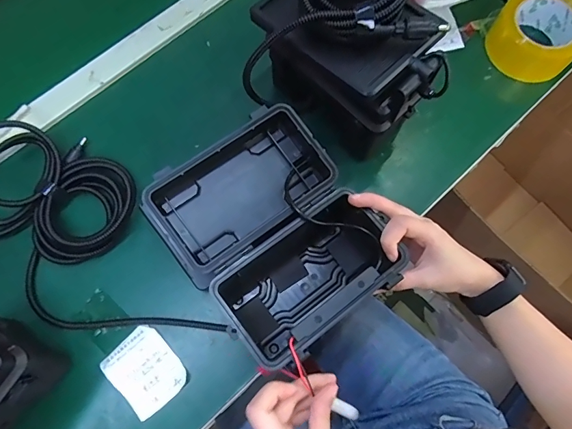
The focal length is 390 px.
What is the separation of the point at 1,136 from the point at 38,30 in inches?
27.90

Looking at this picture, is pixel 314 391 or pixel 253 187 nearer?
pixel 314 391

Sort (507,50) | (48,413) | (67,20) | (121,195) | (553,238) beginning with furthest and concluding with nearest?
(553,238), (67,20), (507,50), (121,195), (48,413)

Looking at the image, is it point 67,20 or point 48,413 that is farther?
point 67,20

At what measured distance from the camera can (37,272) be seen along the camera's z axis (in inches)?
17.12

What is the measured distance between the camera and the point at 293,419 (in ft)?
1.163

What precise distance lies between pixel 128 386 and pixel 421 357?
0.401 m

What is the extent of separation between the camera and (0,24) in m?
0.949

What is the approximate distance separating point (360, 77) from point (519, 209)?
1085 mm

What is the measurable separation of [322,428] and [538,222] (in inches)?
45.87

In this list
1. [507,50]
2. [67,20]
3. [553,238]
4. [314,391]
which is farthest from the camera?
[553,238]

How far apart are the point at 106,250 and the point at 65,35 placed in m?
0.864

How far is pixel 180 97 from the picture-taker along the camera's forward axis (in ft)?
1.717

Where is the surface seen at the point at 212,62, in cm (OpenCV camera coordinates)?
(-9.8, -20.3, 53.6)

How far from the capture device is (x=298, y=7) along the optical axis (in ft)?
1.265

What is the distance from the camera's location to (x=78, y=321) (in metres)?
0.423

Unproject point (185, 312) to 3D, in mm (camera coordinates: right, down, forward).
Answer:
(-112, 110, 432)

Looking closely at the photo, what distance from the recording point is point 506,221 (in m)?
1.283

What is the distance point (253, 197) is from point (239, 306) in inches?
4.72

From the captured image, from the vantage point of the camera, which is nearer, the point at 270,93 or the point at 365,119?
the point at 365,119

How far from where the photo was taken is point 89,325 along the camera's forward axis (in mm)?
423

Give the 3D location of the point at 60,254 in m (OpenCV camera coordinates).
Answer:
(-0.253, 0.045, 0.436)

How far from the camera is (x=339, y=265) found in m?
0.448
